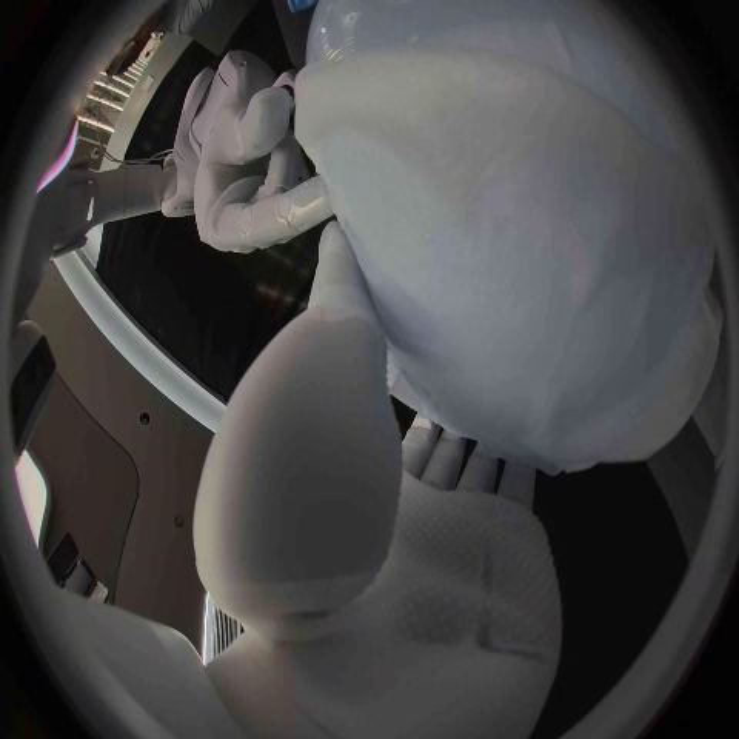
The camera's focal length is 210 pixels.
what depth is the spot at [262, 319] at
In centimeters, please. 119 cm.
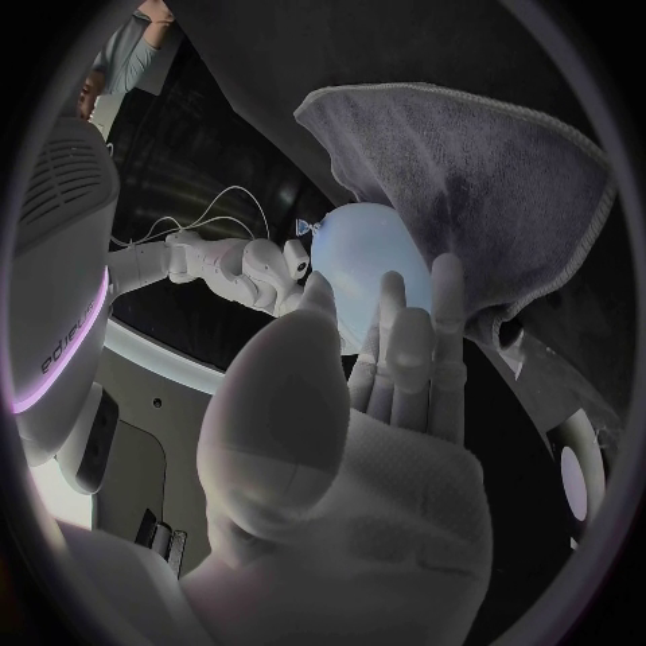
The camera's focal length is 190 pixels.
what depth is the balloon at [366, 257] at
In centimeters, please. 16 cm.
